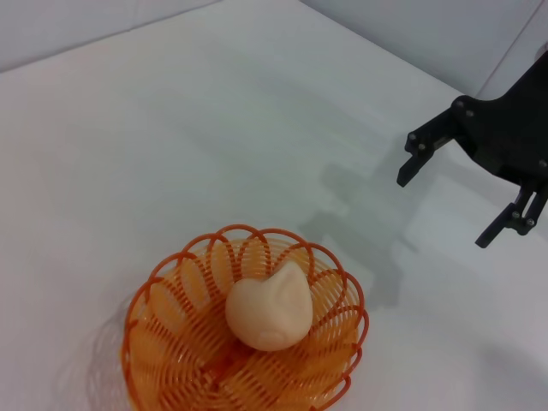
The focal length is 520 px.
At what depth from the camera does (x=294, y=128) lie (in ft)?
1.89

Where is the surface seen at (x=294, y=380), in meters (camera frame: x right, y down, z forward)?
(0.017, 0.111, 0.336)

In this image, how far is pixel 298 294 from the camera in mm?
334

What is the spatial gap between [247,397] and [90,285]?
12.9 cm

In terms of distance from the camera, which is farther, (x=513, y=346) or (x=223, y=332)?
(x=513, y=346)

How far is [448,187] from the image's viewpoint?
0.60 m

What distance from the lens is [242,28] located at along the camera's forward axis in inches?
28.03

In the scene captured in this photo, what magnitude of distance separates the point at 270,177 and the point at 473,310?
0.22m

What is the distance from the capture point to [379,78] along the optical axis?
740 millimetres

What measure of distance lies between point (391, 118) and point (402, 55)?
7.53 inches

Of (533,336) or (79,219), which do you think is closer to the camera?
(79,219)

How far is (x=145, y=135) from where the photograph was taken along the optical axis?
482 mm

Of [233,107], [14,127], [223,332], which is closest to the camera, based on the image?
[223,332]

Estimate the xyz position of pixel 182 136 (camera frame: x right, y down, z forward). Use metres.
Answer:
(-0.082, -0.068, 0.500)

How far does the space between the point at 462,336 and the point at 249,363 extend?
200 mm

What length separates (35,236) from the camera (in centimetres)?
36.5

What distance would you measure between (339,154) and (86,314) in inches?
12.89

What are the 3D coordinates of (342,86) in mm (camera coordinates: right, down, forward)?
(97, -158, 683)

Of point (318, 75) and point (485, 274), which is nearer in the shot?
point (485, 274)

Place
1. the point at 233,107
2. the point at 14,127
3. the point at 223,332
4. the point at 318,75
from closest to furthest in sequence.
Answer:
1. the point at 223,332
2. the point at 14,127
3. the point at 233,107
4. the point at 318,75

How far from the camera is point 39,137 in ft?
1.42

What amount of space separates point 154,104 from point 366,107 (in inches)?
10.93

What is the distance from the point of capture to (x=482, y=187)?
620 millimetres
